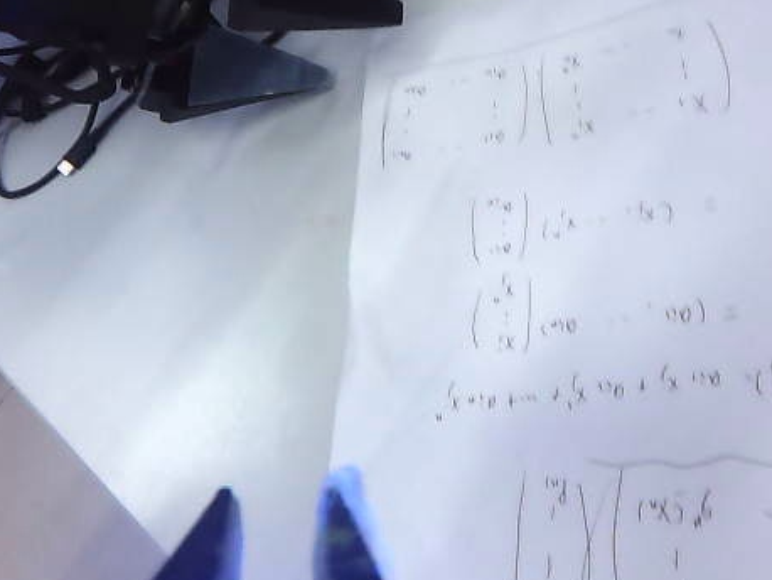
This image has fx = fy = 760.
Distance of the paper @ <612, 390> from the gripper fingertips? A rough figure will do. -> 20 cm in a straight line.
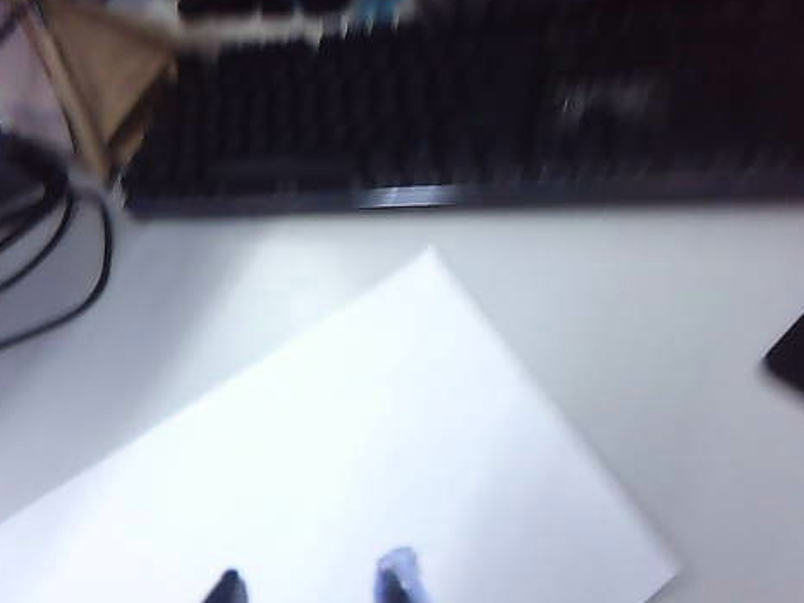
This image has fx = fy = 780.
Distance of the paper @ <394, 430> from the gripper fingertips? A rough figure will do. -> 29 cm in a straight line.
